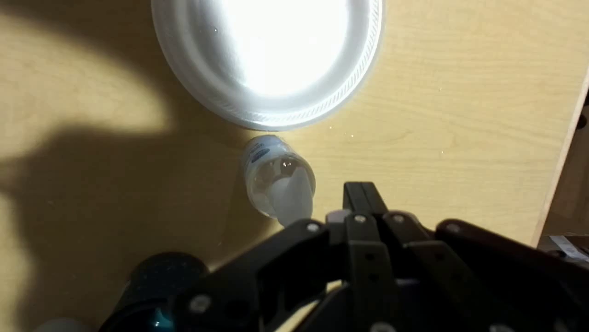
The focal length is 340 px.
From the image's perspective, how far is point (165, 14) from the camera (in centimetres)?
30.7

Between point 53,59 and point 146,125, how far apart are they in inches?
3.65

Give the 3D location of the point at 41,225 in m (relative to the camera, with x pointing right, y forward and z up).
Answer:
(-0.254, 0.335, -0.058)

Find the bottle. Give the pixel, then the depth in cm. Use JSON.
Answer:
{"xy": [263, 150], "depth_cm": 29.8}

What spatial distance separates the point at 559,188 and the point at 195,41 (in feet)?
5.975

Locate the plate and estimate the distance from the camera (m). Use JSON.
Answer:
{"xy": [271, 119], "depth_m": 0.345}

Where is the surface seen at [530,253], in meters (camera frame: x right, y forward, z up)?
(0.073, 0.106, -0.027)

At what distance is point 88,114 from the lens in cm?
31.8

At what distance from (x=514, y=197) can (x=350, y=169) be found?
250 mm

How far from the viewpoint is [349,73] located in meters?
0.357

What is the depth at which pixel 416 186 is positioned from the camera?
1.403 ft

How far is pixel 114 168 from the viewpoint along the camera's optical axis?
0.336 m

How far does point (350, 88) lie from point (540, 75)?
25.9 centimetres

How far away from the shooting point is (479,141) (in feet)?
1.412

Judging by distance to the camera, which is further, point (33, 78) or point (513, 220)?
point (513, 220)

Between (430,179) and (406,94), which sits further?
(430,179)

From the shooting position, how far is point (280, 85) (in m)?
0.348

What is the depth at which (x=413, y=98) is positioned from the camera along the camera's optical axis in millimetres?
394

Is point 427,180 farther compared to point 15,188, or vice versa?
point 427,180
